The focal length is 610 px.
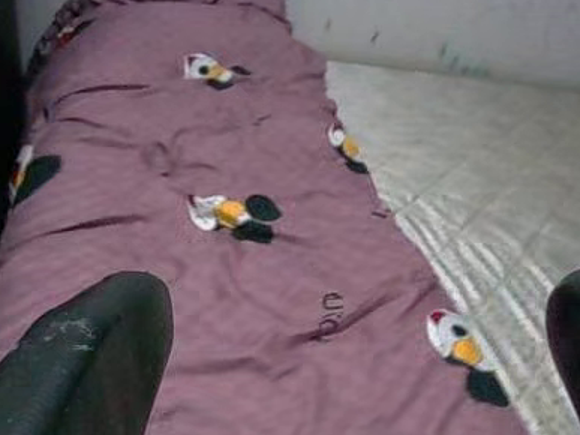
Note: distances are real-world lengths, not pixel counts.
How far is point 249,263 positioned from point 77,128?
1.250ft

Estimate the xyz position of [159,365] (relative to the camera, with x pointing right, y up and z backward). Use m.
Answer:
(-0.022, -0.024, -0.100)

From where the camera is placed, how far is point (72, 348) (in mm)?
71

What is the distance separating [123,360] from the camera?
8.1cm

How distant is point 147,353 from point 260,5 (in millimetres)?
1325

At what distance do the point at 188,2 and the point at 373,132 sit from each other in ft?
1.557

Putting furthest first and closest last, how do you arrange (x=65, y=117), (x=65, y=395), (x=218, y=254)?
1. (x=65, y=117)
2. (x=218, y=254)
3. (x=65, y=395)

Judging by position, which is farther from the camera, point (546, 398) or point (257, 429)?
point (546, 398)

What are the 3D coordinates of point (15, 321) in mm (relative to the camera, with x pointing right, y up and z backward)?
(-265, -101, -595)

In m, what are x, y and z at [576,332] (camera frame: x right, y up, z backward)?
(0.043, -0.017, -0.089)

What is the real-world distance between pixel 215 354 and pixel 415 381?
0.650ft

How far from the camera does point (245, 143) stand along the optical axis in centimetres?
95.4

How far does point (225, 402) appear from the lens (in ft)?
1.726

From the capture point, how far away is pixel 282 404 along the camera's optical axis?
54.0 cm

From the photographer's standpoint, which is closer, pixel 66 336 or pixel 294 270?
pixel 66 336

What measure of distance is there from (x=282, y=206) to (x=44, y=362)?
763mm

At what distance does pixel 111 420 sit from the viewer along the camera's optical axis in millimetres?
76

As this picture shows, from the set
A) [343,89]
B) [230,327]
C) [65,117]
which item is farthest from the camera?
[343,89]

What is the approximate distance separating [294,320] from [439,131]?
0.715 m

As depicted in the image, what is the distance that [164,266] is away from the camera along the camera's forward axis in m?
0.688

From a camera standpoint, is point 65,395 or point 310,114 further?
point 310,114

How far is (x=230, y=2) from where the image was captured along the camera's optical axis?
131.8cm

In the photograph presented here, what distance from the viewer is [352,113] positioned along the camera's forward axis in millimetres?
1218
